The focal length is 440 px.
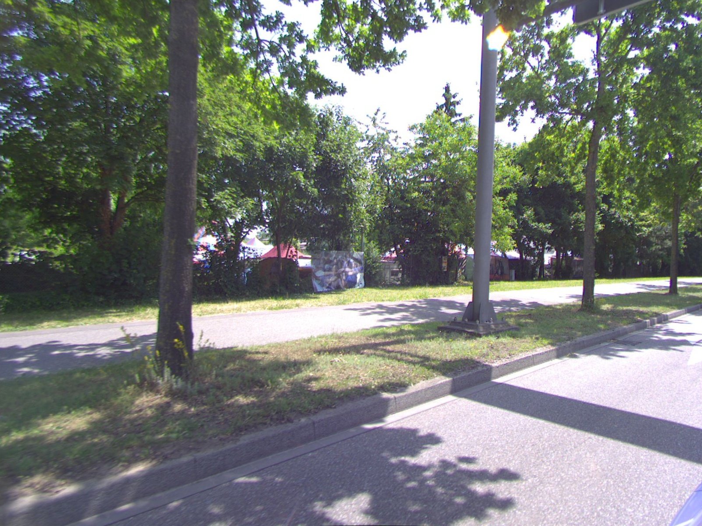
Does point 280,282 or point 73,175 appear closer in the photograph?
point 73,175

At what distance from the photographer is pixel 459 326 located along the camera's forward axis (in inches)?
321

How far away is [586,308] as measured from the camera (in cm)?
1144

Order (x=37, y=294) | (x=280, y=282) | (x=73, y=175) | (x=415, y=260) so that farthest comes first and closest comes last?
(x=415, y=260) > (x=280, y=282) > (x=73, y=175) > (x=37, y=294)

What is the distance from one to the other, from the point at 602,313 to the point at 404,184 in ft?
56.6

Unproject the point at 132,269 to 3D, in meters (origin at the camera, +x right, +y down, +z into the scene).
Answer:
(-5.98, 0.17, 12.29)

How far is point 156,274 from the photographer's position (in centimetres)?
1567

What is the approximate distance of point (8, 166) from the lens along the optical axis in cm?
1332

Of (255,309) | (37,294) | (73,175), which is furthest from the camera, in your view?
(73,175)

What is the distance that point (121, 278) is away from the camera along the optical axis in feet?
39.7

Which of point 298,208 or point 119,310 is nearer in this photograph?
point 119,310

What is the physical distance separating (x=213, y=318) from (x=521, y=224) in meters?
26.3

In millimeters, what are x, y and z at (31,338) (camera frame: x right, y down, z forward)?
(-4738, 1073, 6743)

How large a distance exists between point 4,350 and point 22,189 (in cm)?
824

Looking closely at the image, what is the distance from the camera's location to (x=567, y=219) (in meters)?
30.9

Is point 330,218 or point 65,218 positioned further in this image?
point 330,218

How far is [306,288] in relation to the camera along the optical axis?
59.0 ft

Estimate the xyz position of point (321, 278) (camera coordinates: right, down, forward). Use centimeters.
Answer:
(-122, 65, 1862)

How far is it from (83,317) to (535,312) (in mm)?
9913

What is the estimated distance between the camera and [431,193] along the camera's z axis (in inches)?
996

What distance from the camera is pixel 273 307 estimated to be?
10392 millimetres

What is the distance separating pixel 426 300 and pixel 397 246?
460 inches

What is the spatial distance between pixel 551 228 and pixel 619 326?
22.4 metres
